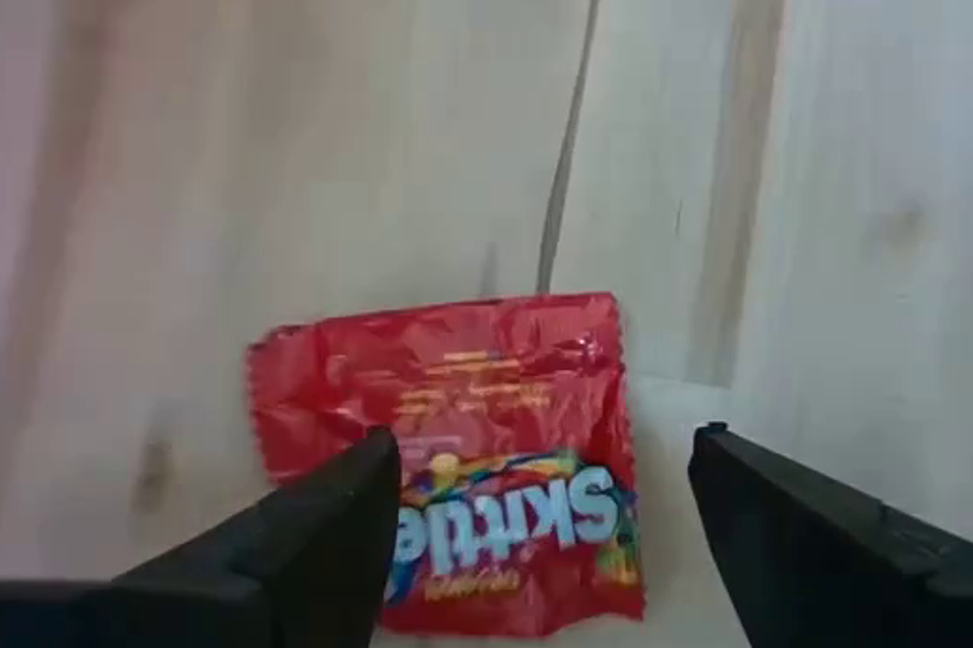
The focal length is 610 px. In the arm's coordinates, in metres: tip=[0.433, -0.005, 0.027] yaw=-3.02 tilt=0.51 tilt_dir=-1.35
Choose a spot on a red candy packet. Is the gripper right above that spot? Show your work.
Red candy packet: at (486, 376)
Spot straight below the gripper: (548, 451)
Gap right in the image ≈ -0.013 m
Gap up in the image ≈ 0.017 m
Image right, in the arm's axes = (cos(yaw), sin(yaw)) = (cos(-3.02), sin(-3.02)) = (-0.993, -0.121)
Image up, in the arm's axes = (-sin(yaw), cos(yaw)) = (0.121, -0.993)
Move = gap right · image right + gap up · image up = -0.013 · (-0.993, -0.121) + 0.017 · (0.121, -0.993) = (0.015, -0.015) m
New position = tip + move = (0.433, -0.005) + (0.015, -0.015) = (0.448, -0.020) m
Length of the move = √(0.015² + (-0.015)²) = 0.021 m
Lined up (within 0.02 m)? 0.021 ≥ 0.02, so no
